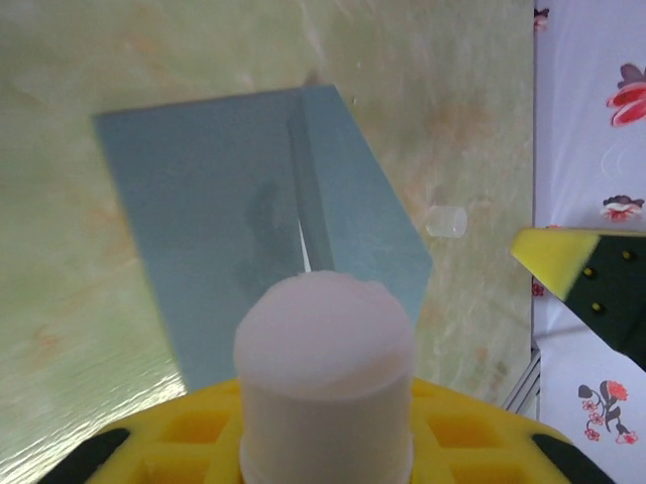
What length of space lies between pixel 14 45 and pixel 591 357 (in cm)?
72.0

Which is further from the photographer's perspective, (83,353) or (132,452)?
(83,353)

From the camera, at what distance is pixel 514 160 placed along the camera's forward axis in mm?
474

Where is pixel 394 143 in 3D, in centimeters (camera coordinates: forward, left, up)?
(28.7, -5.1, 7.1)

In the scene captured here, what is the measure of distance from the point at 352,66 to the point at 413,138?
8.3 cm

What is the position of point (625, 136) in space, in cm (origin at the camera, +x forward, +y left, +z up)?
(49.1, -37.8, 13.1)

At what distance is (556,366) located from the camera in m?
0.63

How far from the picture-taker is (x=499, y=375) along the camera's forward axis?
1.649 ft

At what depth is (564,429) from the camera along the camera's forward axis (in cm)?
64.1

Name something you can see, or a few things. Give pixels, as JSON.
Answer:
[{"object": "small clear cap", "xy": [445, 222]}]

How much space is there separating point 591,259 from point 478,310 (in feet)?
0.84

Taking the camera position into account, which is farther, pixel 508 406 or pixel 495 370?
pixel 508 406

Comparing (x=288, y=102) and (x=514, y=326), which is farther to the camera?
(x=514, y=326)

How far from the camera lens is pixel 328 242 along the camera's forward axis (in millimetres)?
242

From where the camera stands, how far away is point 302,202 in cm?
22.4

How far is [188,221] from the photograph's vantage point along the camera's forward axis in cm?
17.6

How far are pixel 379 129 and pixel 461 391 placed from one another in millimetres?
297

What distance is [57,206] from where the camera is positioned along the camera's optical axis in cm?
13.9
